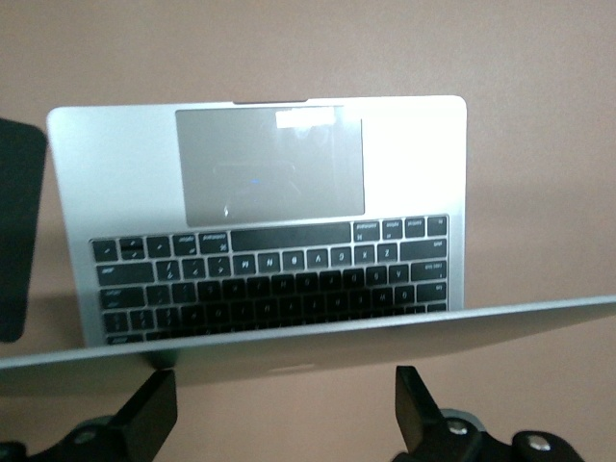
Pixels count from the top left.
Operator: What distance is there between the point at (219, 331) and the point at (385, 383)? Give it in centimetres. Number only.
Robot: 15.0
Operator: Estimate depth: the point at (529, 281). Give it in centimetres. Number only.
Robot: 33.0
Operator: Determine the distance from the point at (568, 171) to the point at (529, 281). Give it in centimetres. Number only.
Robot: 10.0
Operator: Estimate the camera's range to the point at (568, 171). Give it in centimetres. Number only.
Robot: 31.8
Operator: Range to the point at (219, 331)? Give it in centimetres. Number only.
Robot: 29.2
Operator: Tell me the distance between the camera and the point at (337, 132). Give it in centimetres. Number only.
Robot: 28.2
